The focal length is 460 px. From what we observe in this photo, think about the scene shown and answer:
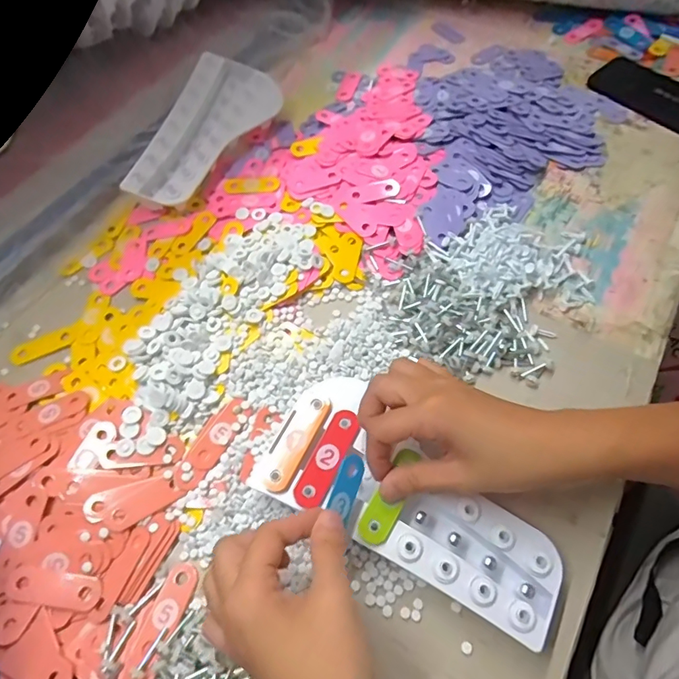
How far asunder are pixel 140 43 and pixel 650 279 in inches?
28.42

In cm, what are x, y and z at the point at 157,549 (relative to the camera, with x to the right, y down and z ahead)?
(-14.4, 16.6, 36.3)

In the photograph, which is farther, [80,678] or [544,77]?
[544,77]

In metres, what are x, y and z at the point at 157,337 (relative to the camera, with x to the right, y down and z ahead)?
(-0.170, -0.002, 0.427)

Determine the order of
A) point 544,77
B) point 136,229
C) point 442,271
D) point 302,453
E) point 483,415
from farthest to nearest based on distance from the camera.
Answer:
point 544,77 → point 136,229 → point 442,271 → point 302,453 → point 483,415

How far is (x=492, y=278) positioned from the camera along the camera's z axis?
444mm

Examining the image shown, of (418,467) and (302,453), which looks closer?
(418,467)

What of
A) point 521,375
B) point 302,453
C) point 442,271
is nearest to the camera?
point 302,453

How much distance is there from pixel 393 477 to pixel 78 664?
0.262m

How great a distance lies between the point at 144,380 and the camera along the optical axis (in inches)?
16.00

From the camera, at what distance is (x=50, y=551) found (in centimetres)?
35.7

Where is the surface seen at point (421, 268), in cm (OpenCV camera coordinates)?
(8.4, -7.3, 47.2)

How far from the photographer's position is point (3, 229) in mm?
492

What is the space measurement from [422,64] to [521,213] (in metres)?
0.317

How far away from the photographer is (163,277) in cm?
48.6

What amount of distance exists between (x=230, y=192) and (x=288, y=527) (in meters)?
0.396

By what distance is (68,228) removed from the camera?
1.668ft

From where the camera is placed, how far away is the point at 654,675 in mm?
323

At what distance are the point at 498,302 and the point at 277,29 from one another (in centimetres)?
52.7

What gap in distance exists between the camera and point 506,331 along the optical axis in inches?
16.77

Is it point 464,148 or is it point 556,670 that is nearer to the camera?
point 556,670

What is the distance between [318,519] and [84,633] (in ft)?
0.661

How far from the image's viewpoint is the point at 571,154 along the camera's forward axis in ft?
1.825
